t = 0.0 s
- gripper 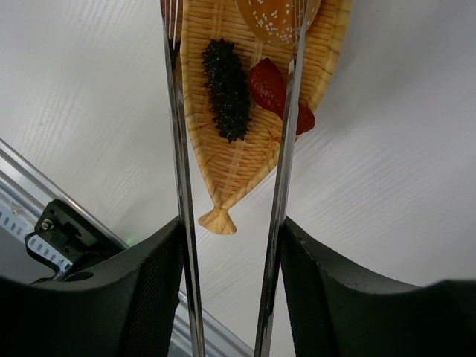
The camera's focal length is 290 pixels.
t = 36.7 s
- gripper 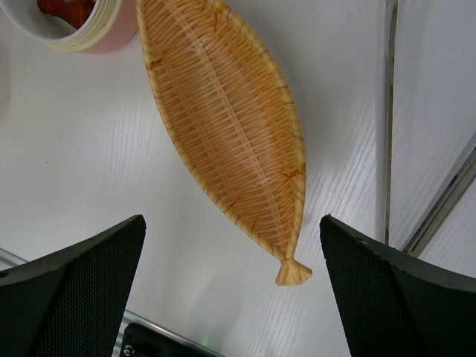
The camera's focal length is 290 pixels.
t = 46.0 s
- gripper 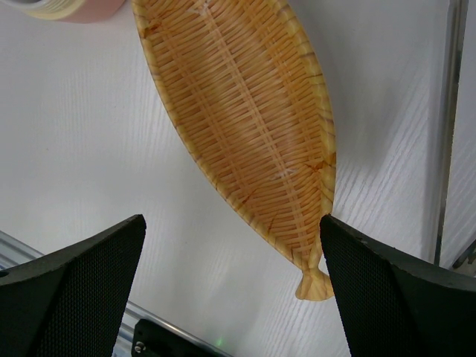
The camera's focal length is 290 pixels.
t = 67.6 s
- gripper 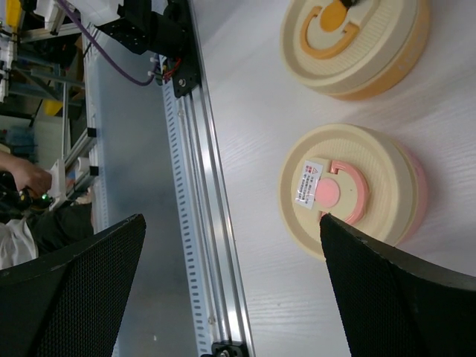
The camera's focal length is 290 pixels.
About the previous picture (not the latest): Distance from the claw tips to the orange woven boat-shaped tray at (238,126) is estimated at 0.093 metres.
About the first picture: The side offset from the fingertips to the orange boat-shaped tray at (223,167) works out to 0.008 metres to the left.
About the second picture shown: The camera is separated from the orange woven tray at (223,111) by 0.257 metres.
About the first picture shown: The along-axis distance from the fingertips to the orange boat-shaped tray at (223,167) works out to 0.076 metres.
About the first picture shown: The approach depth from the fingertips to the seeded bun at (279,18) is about 0.097 metres.
